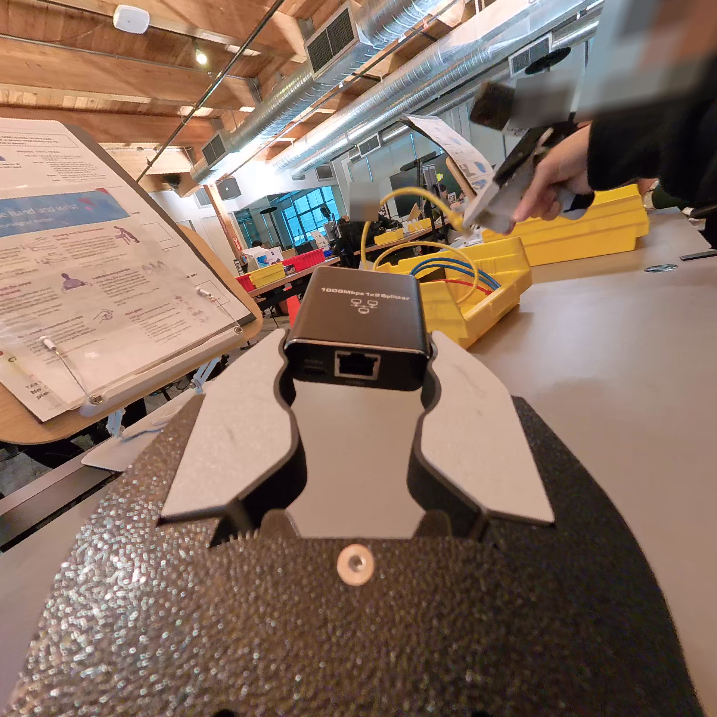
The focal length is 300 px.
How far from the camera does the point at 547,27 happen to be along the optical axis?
4.36 meters

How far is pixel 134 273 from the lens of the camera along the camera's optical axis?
42.1 cm

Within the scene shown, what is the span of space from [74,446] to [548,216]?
7.022 ft

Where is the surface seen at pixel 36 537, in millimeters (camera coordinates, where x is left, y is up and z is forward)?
(336, -187, 314)

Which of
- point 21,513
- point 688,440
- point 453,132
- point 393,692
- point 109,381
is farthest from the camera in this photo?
point 453,132

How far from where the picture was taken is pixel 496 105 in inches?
14.65

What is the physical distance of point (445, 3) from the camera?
141.20 inches

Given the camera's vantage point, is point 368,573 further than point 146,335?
No

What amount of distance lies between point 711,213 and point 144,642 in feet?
3.46

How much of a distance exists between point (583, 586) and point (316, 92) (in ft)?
16.53

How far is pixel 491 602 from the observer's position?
45 millimetres

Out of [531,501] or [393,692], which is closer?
[393,692]

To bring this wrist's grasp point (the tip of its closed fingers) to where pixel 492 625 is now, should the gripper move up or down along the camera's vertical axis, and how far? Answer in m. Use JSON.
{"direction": "down", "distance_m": 0.049}

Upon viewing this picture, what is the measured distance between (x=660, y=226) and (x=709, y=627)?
837mm

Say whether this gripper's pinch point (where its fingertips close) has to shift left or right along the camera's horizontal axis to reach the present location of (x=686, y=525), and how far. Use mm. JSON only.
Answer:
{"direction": "right", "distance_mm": 167}

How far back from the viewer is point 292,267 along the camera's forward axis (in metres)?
2.35

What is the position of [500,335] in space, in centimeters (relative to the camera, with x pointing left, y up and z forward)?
(-19.3, 3.1, 40.8)

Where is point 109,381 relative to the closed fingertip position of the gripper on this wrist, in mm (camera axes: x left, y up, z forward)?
(279, -37, 195)

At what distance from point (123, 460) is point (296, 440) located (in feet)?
1.52

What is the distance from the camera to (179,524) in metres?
0.06

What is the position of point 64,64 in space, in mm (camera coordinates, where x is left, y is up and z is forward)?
(2991, 2988, 3060)

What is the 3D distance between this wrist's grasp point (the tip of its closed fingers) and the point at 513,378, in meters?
0.24

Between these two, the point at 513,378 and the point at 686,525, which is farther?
the point at 513,378

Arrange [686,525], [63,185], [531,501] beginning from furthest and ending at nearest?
[63,185]
[686,525]
[531,501]

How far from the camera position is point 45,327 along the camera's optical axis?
1.103 feet

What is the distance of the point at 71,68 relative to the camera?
10.180ft

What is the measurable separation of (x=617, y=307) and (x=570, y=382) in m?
0.19
